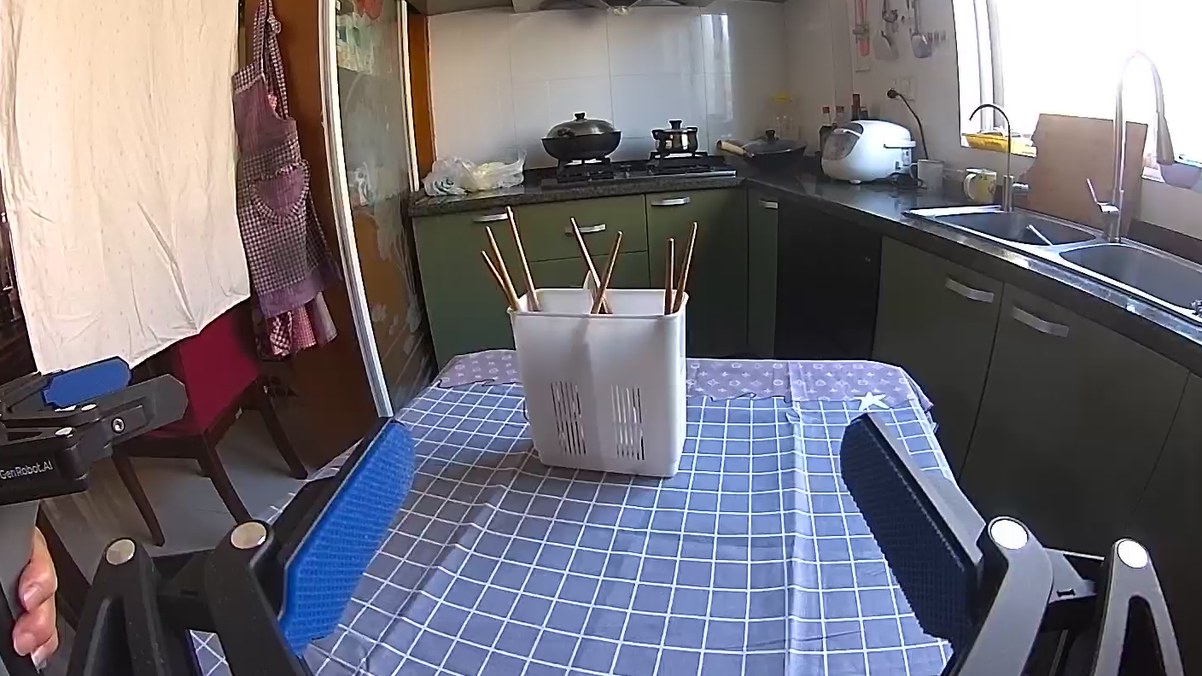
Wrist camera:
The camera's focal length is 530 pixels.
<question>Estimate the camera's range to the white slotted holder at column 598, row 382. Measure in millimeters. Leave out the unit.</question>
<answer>429</answer>
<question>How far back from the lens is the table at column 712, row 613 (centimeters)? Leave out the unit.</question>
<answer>29.7</answer>
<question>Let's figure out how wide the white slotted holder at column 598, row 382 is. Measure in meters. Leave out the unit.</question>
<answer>0.141</answer>
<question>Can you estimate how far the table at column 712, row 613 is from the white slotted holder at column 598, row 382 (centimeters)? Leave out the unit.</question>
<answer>20.7</answer>
